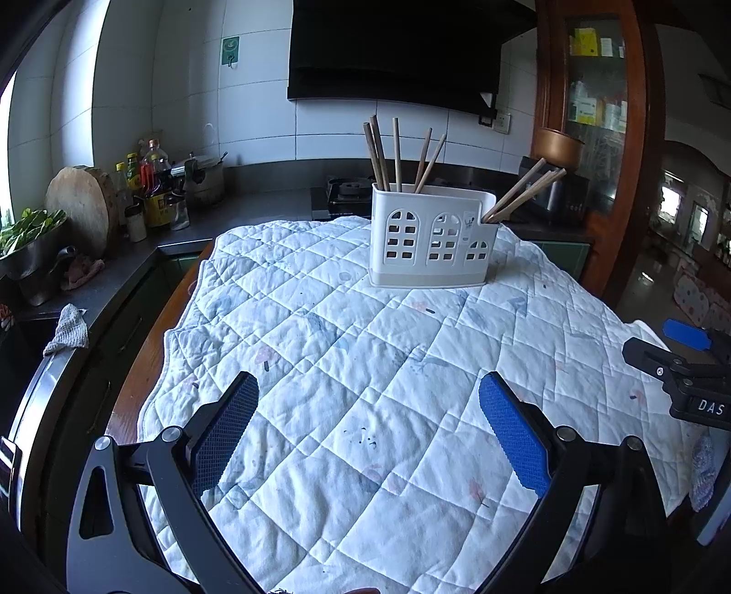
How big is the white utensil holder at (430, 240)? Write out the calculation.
Actual span ≈ 15.7 cm
Opposite edges: (431, 288), (436, 186)
Apparent span = √((436 - 431)² + (288 - 186)²) = 102 px
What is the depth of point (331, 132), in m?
1.009
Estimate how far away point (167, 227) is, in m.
0.703
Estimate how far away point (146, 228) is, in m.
0.675
